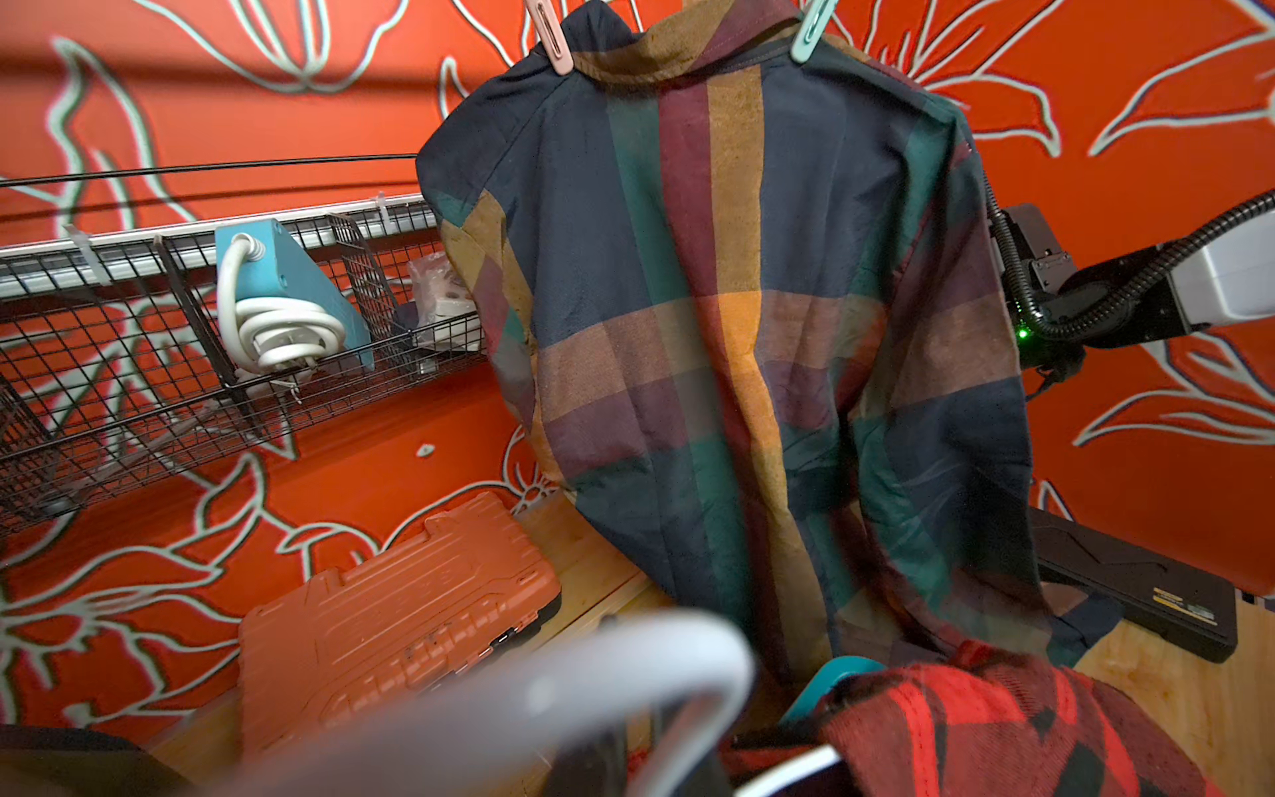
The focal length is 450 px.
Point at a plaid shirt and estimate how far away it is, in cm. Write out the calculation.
Pixel: (714, 214)
Endpoints: (507, 402), (1001, 294)
Apparent size = √((1001 − 507)² + (402 − 294)²) = 506 px
Real size ≈ 35.1 cm
Distance = focal length × real size / apparent size = 450 × 35.1 / 506 = 31.2 cm
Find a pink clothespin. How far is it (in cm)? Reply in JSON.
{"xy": [555, 48], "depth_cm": 28.4}
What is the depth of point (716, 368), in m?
0.322
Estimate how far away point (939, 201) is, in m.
0.299
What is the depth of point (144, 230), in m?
0.329
